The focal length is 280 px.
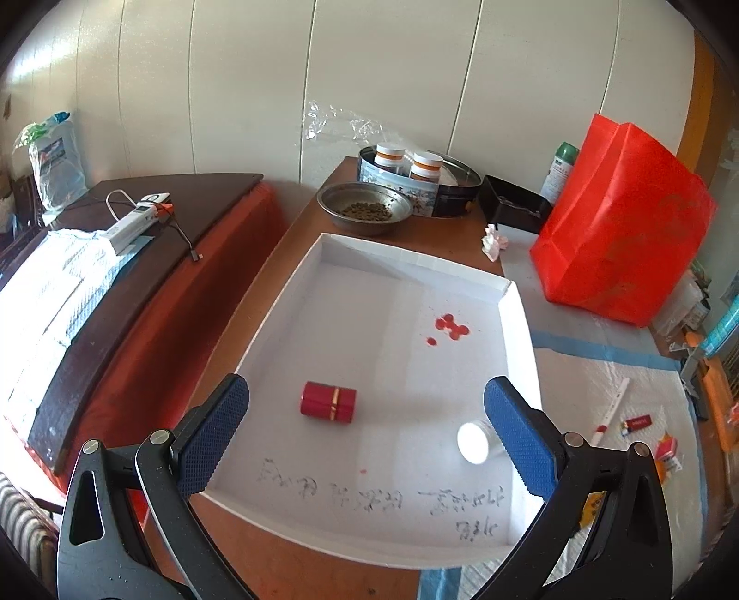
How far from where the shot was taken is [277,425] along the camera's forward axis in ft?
0.69

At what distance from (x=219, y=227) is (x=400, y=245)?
0.40 m

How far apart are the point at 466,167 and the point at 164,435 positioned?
0.70m

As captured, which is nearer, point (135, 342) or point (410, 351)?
point (410, 351)

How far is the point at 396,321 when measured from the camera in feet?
1.00

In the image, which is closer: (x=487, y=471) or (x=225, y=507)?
(x=225, y=507)

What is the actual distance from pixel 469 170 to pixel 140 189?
97.2 cm

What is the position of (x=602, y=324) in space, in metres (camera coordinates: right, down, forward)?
(0.396, 0.037, 0.355)

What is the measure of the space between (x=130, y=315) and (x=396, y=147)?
54.3 cm

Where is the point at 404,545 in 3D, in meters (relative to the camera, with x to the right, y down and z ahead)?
(0.028, 0.179, 0.151)

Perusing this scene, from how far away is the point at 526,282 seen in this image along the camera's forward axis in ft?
1.30

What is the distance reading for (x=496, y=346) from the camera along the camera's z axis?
0.977ft

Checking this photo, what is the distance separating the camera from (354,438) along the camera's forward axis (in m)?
0.21

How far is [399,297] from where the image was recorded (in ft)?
1.09

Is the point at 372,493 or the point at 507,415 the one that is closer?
the point at 507,415

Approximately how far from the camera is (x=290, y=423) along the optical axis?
0.21 metres

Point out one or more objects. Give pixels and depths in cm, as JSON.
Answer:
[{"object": "white tray", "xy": [522, 333], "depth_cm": 27.4}]

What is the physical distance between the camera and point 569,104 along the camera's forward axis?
17.94 inches
